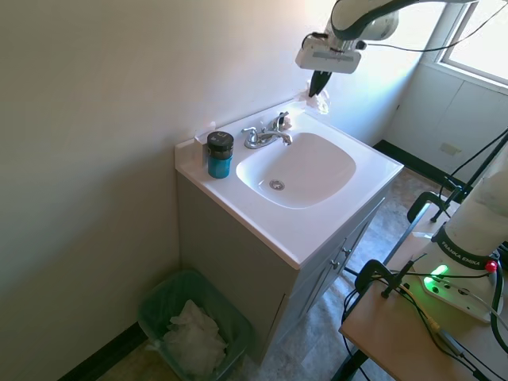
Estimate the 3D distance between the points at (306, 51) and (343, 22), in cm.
16.2
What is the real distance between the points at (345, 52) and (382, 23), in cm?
17.0
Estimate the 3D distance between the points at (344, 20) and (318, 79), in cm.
25.2
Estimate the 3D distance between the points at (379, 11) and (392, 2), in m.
0.030
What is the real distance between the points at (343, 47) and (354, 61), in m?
0.097
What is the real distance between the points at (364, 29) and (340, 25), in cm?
5.7
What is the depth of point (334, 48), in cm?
85.4
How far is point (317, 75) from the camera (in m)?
0.934
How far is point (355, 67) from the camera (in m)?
0.947
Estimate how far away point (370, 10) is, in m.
0.659
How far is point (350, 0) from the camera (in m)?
0.685
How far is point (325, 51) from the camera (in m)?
0.872
